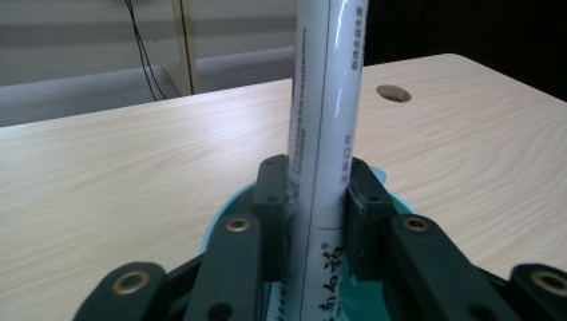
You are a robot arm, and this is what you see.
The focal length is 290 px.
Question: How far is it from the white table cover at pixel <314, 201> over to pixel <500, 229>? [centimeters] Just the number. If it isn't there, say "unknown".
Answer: unknown

Question: Find a tube and give the pixel. If it isn't there, say "unknown".
Answer: <324, 134>

Question: Depth estimate for pixel <324, 153>, please. [centimeters] Just the number.
Answer: 8.1

